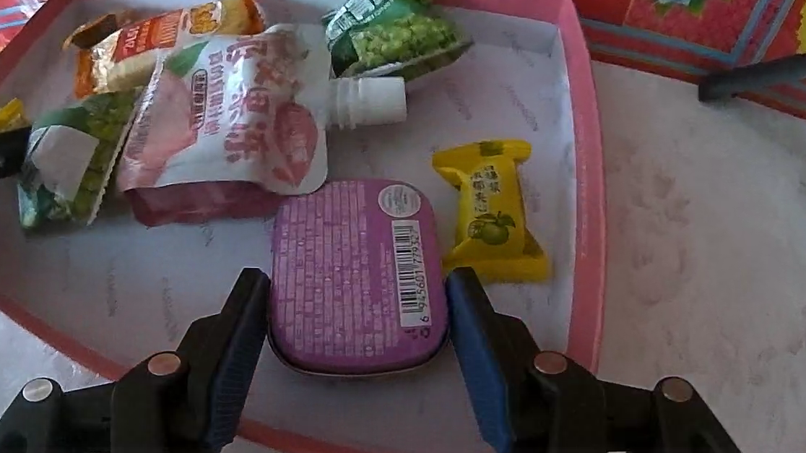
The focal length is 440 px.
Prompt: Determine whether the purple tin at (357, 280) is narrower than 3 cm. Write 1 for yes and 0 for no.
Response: 0

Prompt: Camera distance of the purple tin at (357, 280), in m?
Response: Estimated at 0.111 m.

